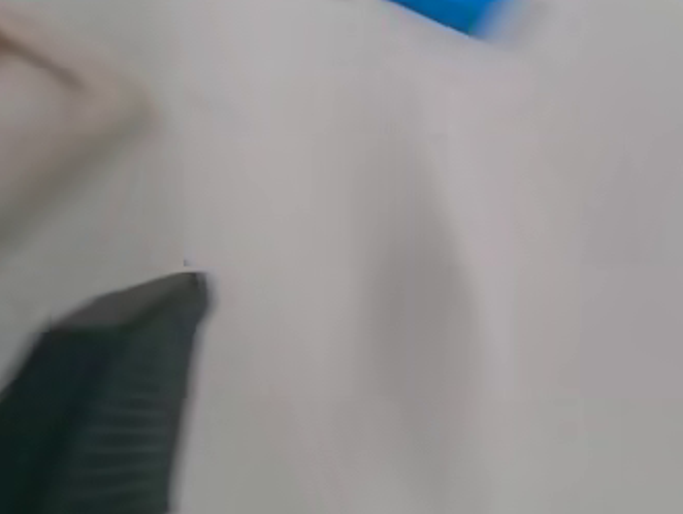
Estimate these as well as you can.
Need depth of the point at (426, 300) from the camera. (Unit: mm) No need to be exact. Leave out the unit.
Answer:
178
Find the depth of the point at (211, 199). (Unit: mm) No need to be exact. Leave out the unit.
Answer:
189
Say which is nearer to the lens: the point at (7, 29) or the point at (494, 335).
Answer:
point at (494, 335)
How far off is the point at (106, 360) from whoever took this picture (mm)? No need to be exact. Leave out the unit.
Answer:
74
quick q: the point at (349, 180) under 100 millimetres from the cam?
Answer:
no
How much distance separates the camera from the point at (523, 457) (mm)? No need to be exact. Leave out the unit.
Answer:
157
